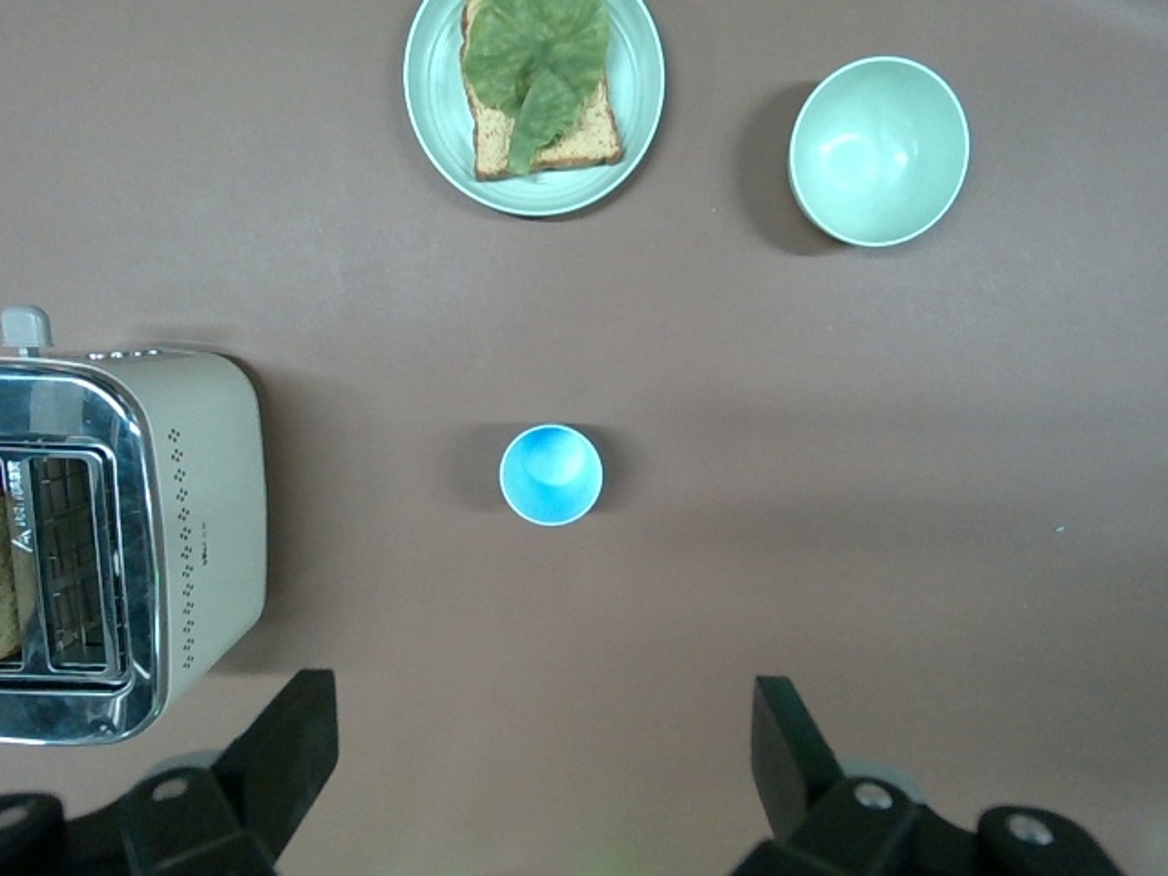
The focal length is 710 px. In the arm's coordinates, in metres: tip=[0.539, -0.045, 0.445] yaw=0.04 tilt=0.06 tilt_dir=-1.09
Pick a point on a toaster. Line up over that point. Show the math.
Toaster: pixel (132, 448)
Where the gripper would land: (565, 449)
Offset right in the image: about -0.260 m
Offset up in the image: about 0.030 m
Image right, in the arm's axes = (cos(yaw), sin(yaw)) = (cos(0.04), sin(0.04)) = (0.999, 0.040)
Image up, in the arm's axes = (-sin(yaw), cos(yaw)) = (-0.040, 0.999)
Move = offset right * image right + offset up * image up = -0.260 * (0.999, 0.040) + 0.030 * (-0.040, 0.999) = (-0.261, 0.020) m
Goal = tip + move = (0.539, -0.045) + (-0.261, 0.020) = (0.278, -0.025) m
Length of the move = sqrt((-0.261)^2 + 0.020^2) = 0.262 m
Lined up to begin with (within 0.02 m)? 0.262 >= 0.02, so no
